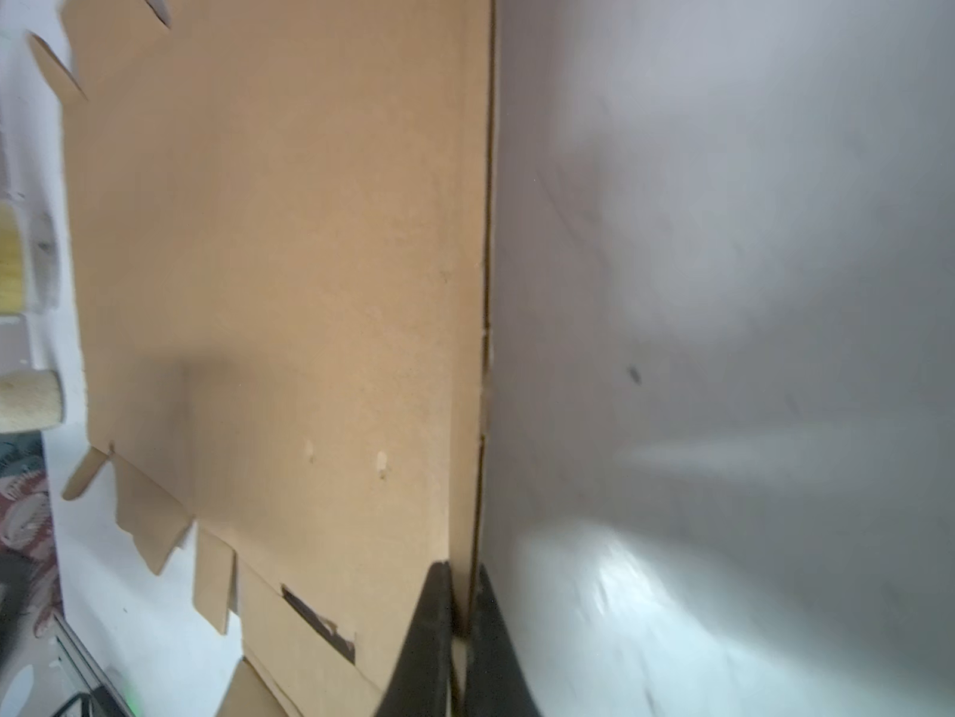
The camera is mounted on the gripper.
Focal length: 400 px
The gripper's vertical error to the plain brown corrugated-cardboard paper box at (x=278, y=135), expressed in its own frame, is 8.7 cm up.
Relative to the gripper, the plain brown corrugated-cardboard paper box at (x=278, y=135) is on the left.
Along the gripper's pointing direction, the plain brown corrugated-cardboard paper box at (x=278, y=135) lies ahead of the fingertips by 9.7 cm.
